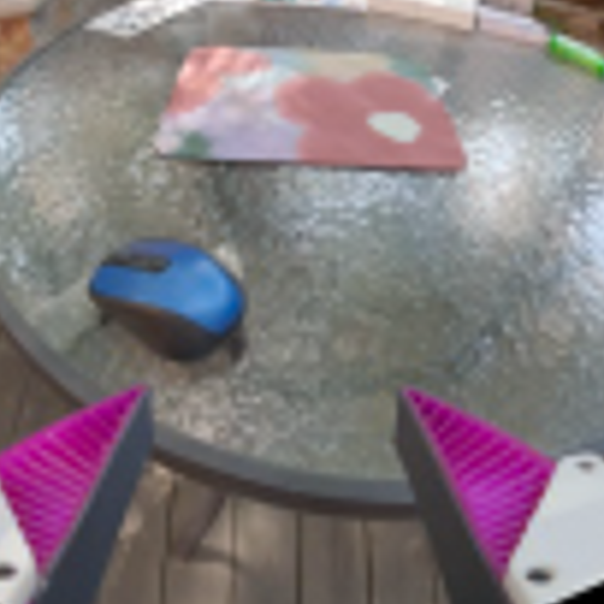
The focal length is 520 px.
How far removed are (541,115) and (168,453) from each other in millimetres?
466

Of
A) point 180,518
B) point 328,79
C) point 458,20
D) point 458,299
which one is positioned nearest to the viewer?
point 458,299

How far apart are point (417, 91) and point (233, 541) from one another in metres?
0.80

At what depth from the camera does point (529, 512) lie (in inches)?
3.66

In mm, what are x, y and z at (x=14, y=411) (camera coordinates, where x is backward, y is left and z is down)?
(-978, 605, 262)

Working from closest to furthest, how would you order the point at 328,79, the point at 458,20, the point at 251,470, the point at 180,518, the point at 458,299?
the point at 251,470
the point at 458,299
the point at 328,79
the point at 458,20
the point at 180,518

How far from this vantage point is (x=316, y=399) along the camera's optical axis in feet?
0.88

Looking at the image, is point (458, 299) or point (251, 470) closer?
point (251, 470)

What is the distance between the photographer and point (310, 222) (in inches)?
13.74

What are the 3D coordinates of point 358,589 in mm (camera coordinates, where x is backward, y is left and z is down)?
(-825, -106, 526)

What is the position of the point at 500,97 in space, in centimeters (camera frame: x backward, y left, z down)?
(-48.5, -21.2, -20.5)

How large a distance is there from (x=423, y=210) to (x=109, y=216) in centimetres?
22.3

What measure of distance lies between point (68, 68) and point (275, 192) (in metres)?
0.30

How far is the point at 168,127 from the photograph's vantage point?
40.8 cm

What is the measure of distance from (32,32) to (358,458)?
1.77m

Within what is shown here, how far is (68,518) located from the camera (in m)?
0.09

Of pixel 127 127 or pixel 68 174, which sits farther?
pixel 127 127

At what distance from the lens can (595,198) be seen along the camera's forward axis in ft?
1.27

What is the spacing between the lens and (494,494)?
0.10m

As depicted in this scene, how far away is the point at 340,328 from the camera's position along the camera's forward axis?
0.974 ft

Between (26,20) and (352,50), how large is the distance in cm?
143.9

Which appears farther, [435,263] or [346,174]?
[346,174]

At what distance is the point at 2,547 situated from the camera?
73 millimetres
